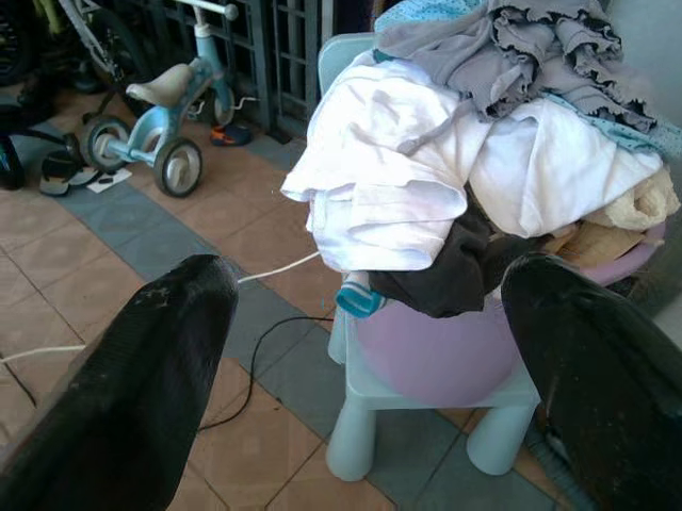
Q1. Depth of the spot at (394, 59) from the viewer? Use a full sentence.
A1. The spot at (394, 59) has a depth from the camera of 43.5 centimetres.

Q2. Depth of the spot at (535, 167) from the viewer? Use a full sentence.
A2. The spot at (535, 167) has a depth from the camera of 35.0 centimetres.

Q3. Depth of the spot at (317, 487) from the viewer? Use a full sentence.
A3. The spot at (317, 487) has a depth from the camera of 82.1 centimetres.

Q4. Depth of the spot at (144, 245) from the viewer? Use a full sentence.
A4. The spot at (144, 245) has a depth from the camera of 117.5 centimetres.

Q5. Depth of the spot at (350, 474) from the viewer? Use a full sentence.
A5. The spot at (350, 474) has a depth from the camera of 81.7 centimetres.

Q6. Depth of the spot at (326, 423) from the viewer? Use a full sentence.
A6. The spot at (326, 423) has a depth from the camera of 88.7 centimetres.

